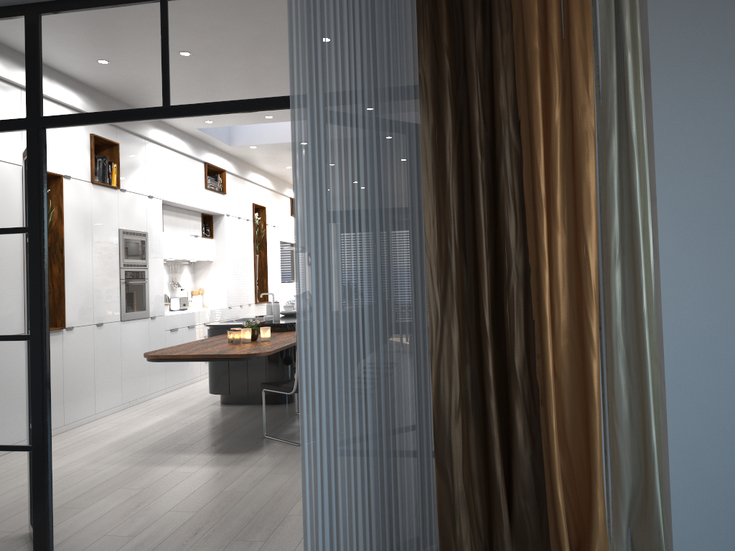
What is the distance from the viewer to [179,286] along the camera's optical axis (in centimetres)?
923

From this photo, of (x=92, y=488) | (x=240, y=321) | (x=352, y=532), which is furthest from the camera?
(x=240, y=321)

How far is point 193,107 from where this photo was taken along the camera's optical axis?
290cm

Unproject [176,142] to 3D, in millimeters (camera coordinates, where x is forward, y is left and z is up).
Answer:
(8209, 2468, 1503)

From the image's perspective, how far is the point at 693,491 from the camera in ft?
7.57

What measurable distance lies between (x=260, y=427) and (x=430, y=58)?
431 cm

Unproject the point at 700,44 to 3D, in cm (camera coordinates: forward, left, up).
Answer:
(234, -122, 79)

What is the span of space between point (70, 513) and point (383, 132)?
298 centimetres

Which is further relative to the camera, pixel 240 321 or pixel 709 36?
pixel 240 321

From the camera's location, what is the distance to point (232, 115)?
25.3 ft

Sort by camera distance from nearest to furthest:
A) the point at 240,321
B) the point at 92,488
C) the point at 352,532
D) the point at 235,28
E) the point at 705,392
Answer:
1. the point at 705,392
2. the point at 352,532
3. the point at 235,28
4. the point at 92,488
5. the point at 240,321

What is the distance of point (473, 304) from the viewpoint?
7.68 feet

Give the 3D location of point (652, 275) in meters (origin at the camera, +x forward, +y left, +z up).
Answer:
(2.28, -1.02, -0.06)

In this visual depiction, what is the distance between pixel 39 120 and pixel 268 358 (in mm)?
4104

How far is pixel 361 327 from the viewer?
8.13ft

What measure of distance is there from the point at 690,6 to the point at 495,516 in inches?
78.1

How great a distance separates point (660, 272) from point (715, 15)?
97 centimetres

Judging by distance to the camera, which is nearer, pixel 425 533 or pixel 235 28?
pixel 425 533

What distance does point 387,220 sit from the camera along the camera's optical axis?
2.49m

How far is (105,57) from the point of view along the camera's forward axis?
299cm

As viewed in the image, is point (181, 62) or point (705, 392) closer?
point (705, 392)

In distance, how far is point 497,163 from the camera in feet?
7.68

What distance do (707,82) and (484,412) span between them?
146cm
